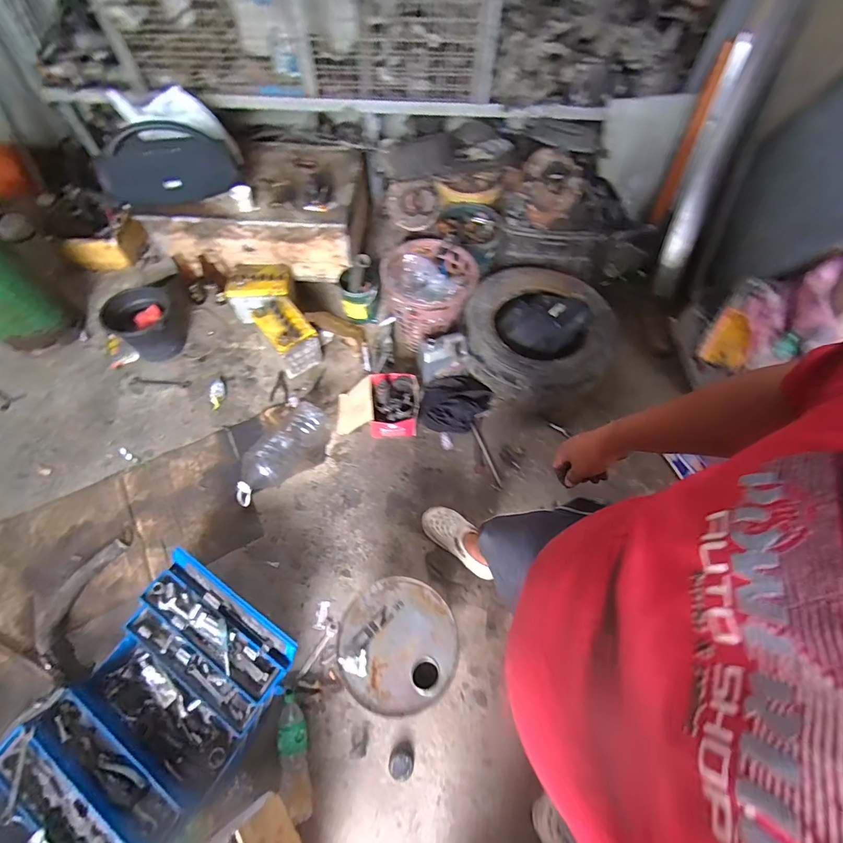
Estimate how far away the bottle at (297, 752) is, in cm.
105.0
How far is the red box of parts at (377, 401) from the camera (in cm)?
153.0
